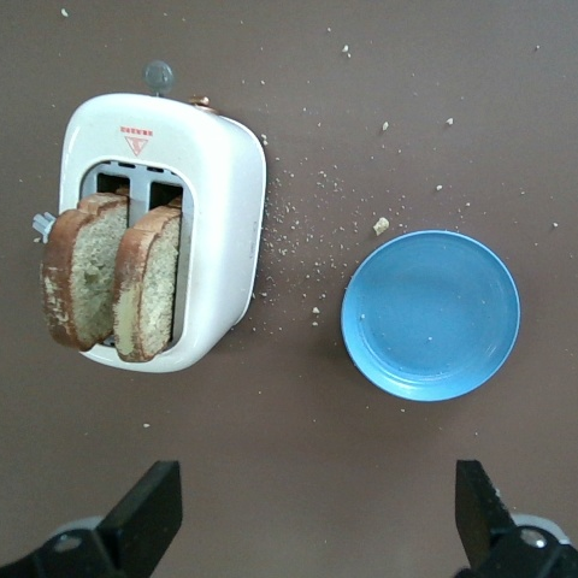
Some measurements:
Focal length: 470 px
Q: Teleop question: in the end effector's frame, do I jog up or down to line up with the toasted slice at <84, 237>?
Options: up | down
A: up
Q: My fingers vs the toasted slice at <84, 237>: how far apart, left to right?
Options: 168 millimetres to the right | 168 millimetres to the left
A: 168 millimetres to the left
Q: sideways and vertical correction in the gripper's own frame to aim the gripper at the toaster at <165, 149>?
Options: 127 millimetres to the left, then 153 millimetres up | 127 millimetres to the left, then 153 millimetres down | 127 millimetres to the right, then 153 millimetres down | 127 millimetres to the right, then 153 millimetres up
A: 127 millimetres to the left, then 153 millimetres up
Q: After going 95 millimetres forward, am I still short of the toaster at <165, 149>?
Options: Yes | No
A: Yes
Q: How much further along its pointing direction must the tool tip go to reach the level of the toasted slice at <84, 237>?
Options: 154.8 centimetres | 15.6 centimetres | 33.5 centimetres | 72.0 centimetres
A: 15.6 centimetres
